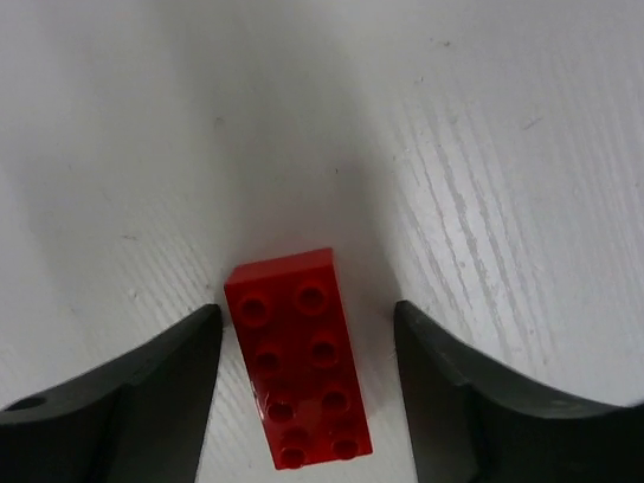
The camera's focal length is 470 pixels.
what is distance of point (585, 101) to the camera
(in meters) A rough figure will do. 0.13 metres
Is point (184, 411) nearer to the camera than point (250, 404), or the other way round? Point (184, 411)
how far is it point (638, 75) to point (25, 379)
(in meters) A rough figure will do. 0.21 metres
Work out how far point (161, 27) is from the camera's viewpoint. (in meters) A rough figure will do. 0.13 metres
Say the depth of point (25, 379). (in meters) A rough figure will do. 0.16 metres
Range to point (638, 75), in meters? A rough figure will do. 0.13 metres
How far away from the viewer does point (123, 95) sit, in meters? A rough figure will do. 0.13 metres
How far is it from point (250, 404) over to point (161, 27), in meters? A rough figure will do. 0.12 metres
